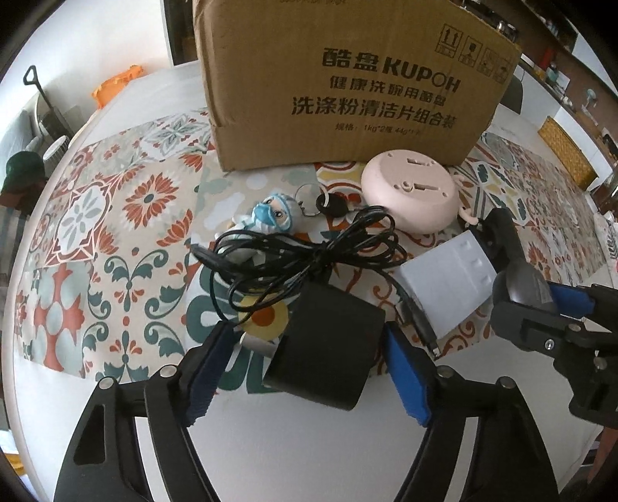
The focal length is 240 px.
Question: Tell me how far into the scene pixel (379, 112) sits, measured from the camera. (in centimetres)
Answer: It's roughly 13.5 centimetres from the lens.

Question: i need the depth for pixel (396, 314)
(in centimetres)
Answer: Roughly 13.1 centimetres from the viewpoint.

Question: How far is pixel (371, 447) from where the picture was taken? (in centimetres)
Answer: It's about 9.7 centimetres away.

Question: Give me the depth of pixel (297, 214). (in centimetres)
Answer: Depth: 13.1 centimetres.

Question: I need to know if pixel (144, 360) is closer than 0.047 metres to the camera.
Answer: Nope.

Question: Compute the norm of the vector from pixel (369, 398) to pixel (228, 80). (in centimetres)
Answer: It comes to 18.9 centimetres.

